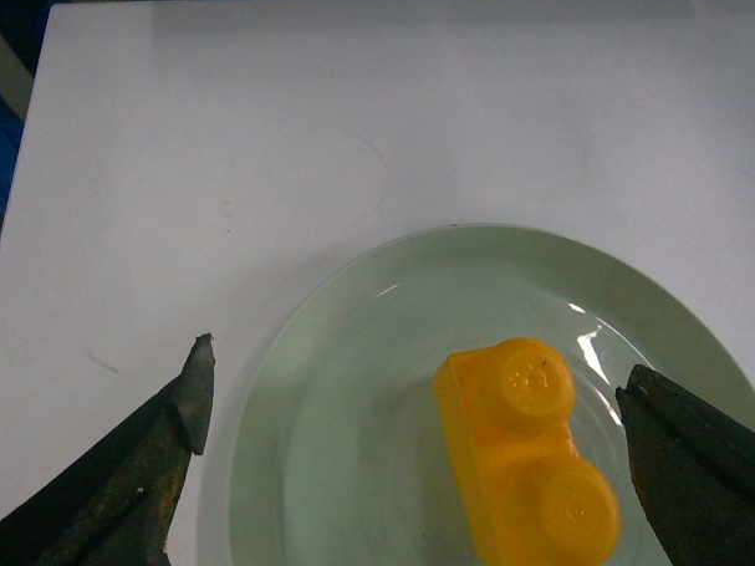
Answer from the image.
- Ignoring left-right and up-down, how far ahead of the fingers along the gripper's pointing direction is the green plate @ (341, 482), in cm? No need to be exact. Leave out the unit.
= 4
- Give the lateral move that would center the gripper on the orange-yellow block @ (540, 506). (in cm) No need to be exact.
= 3 to the right
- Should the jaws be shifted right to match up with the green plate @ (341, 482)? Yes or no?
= No.
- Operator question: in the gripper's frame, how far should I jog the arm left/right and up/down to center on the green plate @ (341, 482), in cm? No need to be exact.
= 2 to the left, then 7 down
